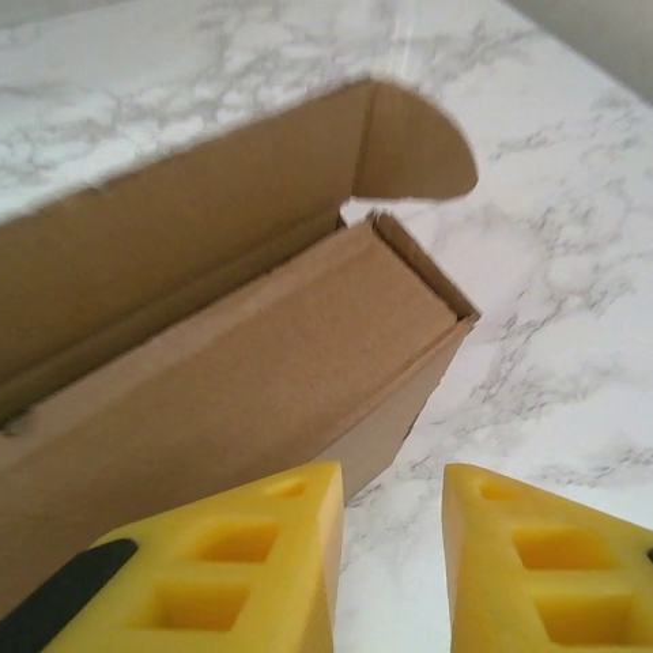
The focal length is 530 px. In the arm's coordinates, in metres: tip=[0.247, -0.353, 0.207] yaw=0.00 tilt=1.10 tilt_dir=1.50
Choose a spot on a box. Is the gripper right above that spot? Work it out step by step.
Box: at (181, 332)
Going straight down, the gripper lands at: (335, 602)
Error right in the picture ~ -0.053 m
Error up in the picture ~ 0.048 m
Picture right, in the arm's axes = (cos(yaw), sin(yaw)) = (cos(0.00), sin(0.00)) = (1.000, 0.000)
Picture up, in the arm's axes = (-sin(yaw), cos(yaw)) = (0.000, 1.000)
Move = error right * picture right + error up * picture up = -0.053 * (1.000, 0.000) + 0.048 * (0.000, 1.000) = (-0.053, 0.048) m
Goal = tip + move = (0.247, -0.353) + (-0.053, 0.048) = (0.194, -0.305) m
Length of the move = sqrt((-0.053)**2 + 0.048**2) = 0.072 m
Lined up (within 0.02 m)? 0.072 >= 0.02, so no
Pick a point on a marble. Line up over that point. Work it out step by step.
Marble: at (638, 374)
Going straight down, the gripper lands at: (335, 602)
Error right in the picture ~ 0.190 m
Error up in the picture ~ 0.140 m
Picture right, in the arm's axes = (cos(yaw), sin(yaw)) = (cos(0.00), sin(0.00)) = (1.000, 0.000)
Picture up, in the arm's axes = (-sin(yaw), cos(yaw)) = (0.000, 1.000)
Move = error right * picture right + error up * picture up = 0.190 * (1.000, 0.000) + 0.140 * (0.000, 1.000) = (0.190, 0.140) m
Goal = tip + move = (0.247, -0.353) + (0.190, 0.140) = (0.437, -0.213) m
Length of the move = sqrt(0.190**2 + 0.140**2) = 0.236 m
Already lined up (within 0.02 m)? 0.236 >= 0.02, so no
